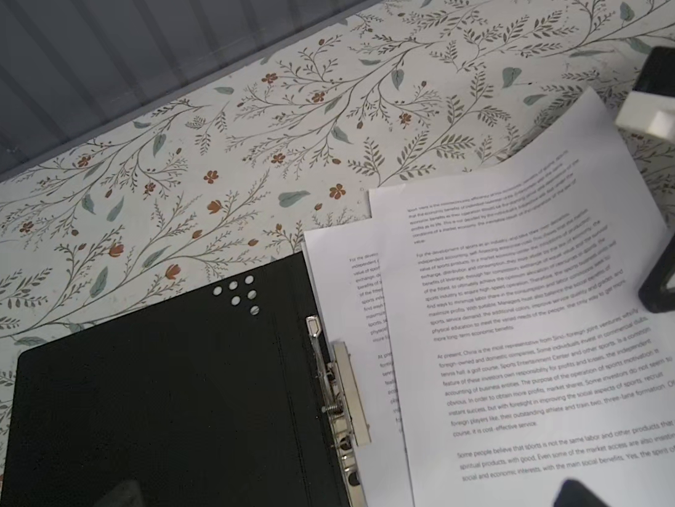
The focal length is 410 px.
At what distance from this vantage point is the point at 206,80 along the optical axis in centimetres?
54.5

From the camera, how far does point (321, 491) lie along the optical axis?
0.908 ft

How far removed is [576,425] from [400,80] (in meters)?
0.357

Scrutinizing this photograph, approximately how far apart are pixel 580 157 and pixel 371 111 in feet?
0.685

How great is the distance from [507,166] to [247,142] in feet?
0.892

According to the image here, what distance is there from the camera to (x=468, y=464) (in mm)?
267

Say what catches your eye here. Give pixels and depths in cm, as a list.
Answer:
- clip (347, 405): 29.2 cm

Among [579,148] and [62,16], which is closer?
[579,148]

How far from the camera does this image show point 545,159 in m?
0.363

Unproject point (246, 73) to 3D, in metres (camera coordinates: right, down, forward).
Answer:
(-0.112, -0.207, 0.524)

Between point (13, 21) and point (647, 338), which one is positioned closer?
point (647, 338)

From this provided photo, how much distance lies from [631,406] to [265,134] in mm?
401

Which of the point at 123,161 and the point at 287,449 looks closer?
the point at 287,449

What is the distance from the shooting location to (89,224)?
45.0cm

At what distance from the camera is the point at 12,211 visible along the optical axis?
0.482 metres

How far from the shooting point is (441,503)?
25.9 cm

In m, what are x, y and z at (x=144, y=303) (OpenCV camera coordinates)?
(-0.177, 0.044, 0.385)

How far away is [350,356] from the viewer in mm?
315
